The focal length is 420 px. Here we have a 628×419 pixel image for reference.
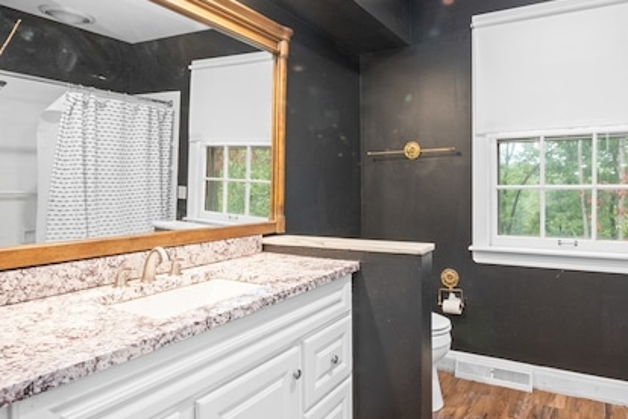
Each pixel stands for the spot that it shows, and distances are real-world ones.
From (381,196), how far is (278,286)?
1674mm

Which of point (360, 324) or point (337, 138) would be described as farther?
point (337, 138)

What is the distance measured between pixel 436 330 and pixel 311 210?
98 centimetres

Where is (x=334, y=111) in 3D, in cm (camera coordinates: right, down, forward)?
(15, -64, 271)

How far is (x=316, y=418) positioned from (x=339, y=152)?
1645 mm

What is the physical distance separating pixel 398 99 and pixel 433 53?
378mm

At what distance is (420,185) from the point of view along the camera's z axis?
279 centimetres

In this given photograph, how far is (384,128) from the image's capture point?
9.56 feet

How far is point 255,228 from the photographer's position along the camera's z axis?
7.01ft

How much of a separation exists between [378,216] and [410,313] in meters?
1.34

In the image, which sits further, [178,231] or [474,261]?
[474,261]

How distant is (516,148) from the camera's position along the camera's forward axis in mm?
2465

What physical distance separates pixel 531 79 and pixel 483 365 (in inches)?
69.5

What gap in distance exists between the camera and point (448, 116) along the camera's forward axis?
8.70 ft

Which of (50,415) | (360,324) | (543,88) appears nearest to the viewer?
(50,415)

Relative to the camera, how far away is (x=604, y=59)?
6.87 ft

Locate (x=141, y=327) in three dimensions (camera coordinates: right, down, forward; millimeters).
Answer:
(-398, 274, 1073)

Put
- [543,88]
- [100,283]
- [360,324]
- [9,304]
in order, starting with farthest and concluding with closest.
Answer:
[543,88], [360,324], [100,283], [9,304]

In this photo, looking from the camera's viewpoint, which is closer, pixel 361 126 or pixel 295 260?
pixel 295 260

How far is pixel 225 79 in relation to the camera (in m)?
1.99

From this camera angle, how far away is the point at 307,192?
8.27ft

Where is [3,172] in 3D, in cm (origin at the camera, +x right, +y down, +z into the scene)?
(-87, -11, 131)

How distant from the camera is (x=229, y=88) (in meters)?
2.01
